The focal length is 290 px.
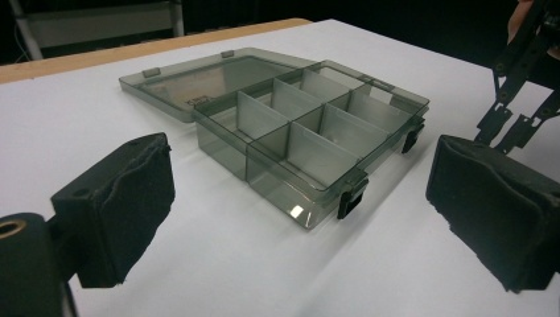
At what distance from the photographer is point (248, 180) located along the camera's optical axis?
220 millimetres

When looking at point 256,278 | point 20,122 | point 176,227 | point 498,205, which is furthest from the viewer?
point 20,122

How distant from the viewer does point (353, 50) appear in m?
0.523

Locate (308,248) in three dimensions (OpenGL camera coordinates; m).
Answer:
(0.019, -0.059, -0.189)

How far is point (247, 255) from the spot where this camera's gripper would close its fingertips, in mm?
100

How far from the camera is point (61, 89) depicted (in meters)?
0.302

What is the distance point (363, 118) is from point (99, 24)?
4.940 ft

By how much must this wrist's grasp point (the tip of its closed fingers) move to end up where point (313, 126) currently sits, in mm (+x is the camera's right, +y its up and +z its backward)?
(26, 25, -154)

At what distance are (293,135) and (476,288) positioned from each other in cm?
16.1

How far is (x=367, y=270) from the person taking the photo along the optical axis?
18.2 cm

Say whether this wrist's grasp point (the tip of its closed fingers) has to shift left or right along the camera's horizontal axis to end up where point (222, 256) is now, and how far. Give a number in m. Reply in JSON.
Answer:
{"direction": "left", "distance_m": 0.040}

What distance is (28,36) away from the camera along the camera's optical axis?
3.901 feet

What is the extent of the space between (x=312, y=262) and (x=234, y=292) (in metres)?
0.051

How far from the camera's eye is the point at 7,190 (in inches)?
7.62

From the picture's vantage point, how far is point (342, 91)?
29.9 centimetres

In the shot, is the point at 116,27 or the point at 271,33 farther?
the point at 116,27

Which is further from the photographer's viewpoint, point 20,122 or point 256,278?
point 20,122

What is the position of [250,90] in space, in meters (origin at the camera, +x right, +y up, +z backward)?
(-0.028, 0.065, -0.273)

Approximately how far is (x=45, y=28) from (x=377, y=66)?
1.433 m

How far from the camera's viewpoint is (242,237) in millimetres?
190

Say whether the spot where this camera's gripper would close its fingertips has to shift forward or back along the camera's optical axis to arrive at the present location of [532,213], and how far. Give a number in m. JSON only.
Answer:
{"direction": "back", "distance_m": 0.047}

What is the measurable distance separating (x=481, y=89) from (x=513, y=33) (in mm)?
277

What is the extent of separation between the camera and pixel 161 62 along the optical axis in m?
0.384

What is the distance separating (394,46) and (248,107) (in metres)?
0.449

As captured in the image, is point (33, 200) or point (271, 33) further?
point (271, 33)

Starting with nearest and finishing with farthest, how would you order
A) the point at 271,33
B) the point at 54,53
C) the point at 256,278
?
the point at 256,278 → the point at 271,33 → the point at 54,53

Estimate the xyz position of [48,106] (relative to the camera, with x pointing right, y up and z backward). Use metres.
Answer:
(-0.225, 0.051, -0.276)
